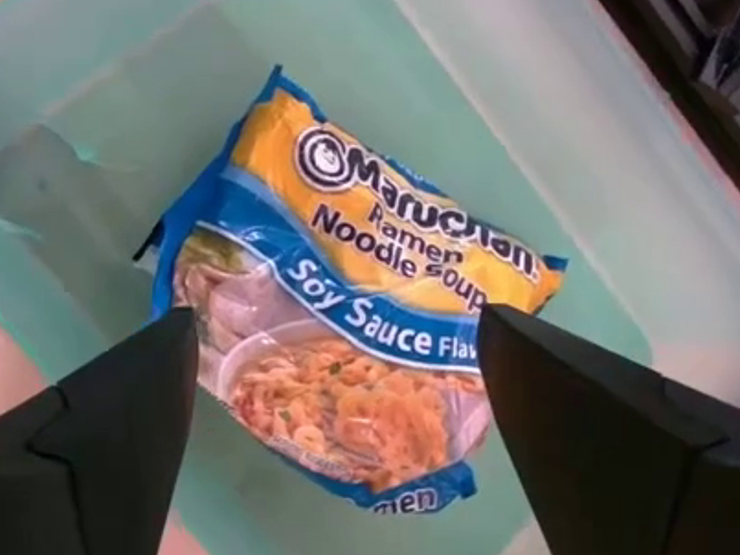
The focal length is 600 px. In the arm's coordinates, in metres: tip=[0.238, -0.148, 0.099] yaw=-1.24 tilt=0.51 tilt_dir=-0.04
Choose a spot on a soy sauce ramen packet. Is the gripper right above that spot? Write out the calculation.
Soy sauce ramen packet: at (351, 342)
Where the gripper would land: (285, 327)
Gap right in the picture ≈ 0.021 m
Gap up in the picture ≈ -0.005 m
Picture right, in the arm's axes = (cos(yaw), sin(yaw)) = (cos(-1.24), sin(-1.24)) = (0.325, -0.946)
Picture up, in the arm's axes = (-sin(yaw), cos(yaw)) = (0.946, 0.325)
Move = gap right · picture right + gap up · picture up = 0.021 · (0.325, -0.946) + (-0.005) · (0.946, 0.325) = (0.002, -0.021) m
Goal = tip + move = (0.238, -0.148) + (0.002, -0.021) = (0.240, -0.169) m
Distance to move = √(0.002² + (-0.021)²) = 0.021 m
Lined up (within 0.02 m)? 0.021 ≥ 0.02, so no
